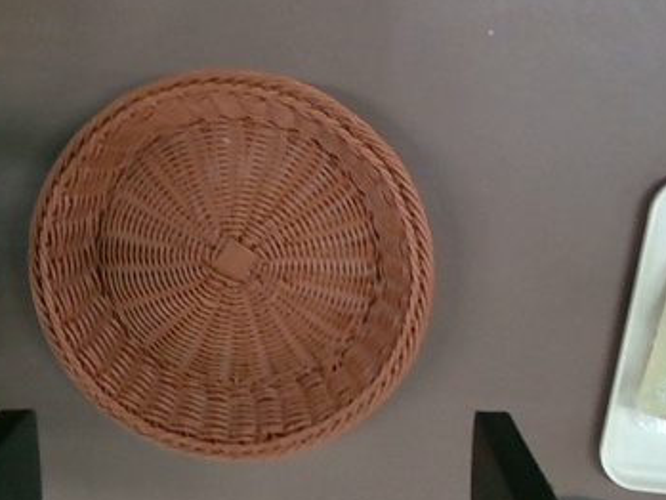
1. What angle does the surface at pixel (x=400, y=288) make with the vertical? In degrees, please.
29
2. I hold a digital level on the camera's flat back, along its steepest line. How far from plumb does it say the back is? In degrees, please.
74
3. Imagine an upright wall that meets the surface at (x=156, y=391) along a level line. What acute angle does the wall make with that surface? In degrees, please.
36
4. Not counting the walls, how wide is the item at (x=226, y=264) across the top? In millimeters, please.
273
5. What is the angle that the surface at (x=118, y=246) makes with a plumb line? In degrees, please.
89
